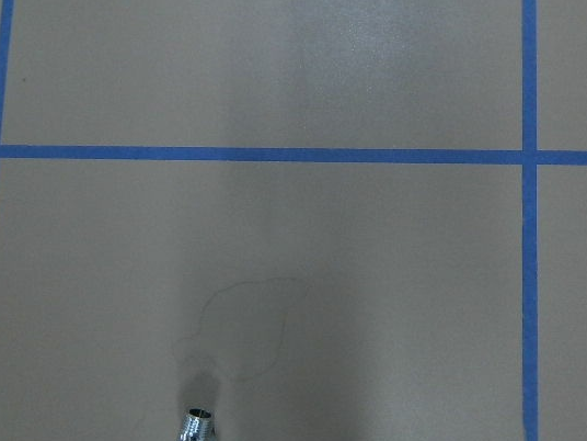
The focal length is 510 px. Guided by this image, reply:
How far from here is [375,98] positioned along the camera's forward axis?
362 millimetres

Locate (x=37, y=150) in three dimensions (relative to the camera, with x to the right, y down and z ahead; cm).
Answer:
(-19.7, -5.4, 39.2)

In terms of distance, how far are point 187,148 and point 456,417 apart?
0.880 ft

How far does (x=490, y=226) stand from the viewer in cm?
34.8

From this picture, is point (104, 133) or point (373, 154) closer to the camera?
point (373, 154)

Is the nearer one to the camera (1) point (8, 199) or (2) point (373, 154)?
(2) point (373, 154)

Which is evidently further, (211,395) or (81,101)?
(81,101)

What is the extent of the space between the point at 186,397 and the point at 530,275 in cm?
25.6

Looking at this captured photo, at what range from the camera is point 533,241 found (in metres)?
0.344

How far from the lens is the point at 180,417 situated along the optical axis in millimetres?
368

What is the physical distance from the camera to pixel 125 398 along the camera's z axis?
373mm

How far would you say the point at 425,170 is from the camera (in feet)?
1.165

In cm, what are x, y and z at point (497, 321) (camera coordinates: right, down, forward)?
(14.0, 6.9, 34.4)

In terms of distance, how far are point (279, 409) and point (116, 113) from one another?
0.818 feet

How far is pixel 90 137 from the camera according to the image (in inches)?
15.25

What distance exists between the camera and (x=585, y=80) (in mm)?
345

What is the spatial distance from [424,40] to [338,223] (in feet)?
0.480

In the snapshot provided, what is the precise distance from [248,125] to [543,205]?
217mm

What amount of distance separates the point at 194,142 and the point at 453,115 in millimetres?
190

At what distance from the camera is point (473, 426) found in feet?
1.123

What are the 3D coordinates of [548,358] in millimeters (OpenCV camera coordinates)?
(172, 93, 339)
